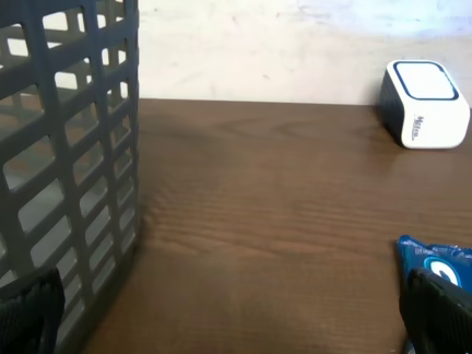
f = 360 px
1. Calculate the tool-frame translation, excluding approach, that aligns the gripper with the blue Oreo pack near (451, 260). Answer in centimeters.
right 18.0 centimeters, then down 12.5 centimeters
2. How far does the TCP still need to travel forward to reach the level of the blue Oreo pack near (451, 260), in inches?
approximately 5.9 inches
